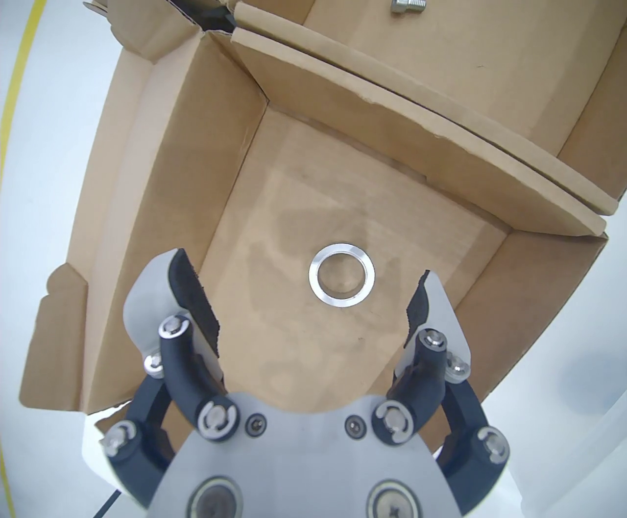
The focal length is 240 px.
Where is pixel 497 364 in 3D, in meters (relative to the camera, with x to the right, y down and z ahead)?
(0.108, 0.058, 0.127)

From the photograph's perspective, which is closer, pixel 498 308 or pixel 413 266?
pixel 498 308

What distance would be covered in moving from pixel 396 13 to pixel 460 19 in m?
0.04

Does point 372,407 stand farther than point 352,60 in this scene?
No

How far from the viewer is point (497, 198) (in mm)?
128

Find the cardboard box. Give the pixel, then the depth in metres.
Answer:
(146,195), 0.138 metres

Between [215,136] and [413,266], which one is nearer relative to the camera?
[215,136]

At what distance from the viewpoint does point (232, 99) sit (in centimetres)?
14.8

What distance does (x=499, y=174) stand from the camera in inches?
4.12

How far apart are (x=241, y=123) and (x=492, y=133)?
15.0 centimetres

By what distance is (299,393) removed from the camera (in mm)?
216

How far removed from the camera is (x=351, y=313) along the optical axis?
19.3 cm

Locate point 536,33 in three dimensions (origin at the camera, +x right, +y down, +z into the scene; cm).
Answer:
(15.7, -15.6, 13.4)

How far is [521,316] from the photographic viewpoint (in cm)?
12.6

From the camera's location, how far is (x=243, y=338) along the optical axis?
215mm

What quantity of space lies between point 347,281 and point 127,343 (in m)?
0.19

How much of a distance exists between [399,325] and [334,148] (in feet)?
0.48

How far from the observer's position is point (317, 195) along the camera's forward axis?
0.18 meters
